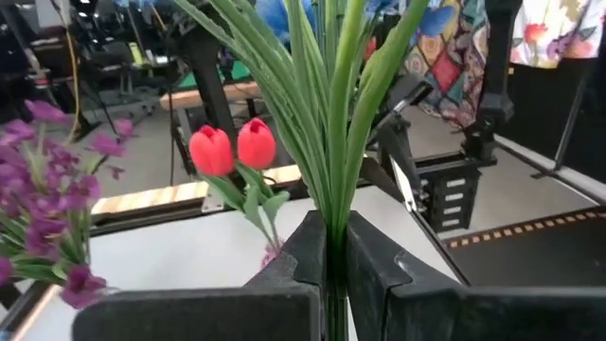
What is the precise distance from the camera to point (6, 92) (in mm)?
3679

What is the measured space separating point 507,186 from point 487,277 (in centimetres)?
88.7

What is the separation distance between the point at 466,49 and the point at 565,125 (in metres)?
0.98

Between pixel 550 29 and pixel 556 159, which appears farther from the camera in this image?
pixel 556 159

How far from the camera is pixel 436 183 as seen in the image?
0.74 metres

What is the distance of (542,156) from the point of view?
88.57 inches

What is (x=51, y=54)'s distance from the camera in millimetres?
3163

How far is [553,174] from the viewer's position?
82.77 inches

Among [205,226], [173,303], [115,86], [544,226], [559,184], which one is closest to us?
[173,303]

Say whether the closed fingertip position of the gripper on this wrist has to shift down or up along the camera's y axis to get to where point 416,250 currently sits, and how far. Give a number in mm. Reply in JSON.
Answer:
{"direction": "down", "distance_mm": 119}

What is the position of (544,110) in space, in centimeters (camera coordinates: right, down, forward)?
(168.6, -44.6, 214.1)

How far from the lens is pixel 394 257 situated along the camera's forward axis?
0.233 feet

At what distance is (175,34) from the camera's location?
1.742 feet

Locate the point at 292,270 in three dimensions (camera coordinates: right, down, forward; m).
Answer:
(-0.003, 0.021, 0.065)

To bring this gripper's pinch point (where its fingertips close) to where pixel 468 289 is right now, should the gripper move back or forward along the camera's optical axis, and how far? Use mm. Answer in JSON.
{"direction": "back", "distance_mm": 73}

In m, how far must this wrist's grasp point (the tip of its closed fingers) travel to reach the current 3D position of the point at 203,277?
0.51

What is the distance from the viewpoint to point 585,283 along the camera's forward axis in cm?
137.4

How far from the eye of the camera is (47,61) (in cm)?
319.5

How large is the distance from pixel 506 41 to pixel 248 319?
2.545 ft

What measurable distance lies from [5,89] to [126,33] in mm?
1811

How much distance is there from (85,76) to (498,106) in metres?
4.03

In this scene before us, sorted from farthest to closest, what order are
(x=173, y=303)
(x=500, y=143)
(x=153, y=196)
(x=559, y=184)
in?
1. (x=500, y=143)
2. (x=559, y=184)
3. (x=153, y=196)
4. (x=173, y=303)

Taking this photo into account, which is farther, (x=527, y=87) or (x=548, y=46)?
(x=527, y=87)

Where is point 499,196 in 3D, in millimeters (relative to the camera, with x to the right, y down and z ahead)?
(1257, 150, 1978)

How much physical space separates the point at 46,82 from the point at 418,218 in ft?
13.78

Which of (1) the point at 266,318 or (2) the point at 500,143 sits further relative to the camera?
(2) the point at 500,143

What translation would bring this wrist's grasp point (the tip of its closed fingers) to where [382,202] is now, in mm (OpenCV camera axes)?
(158, 44, 567)
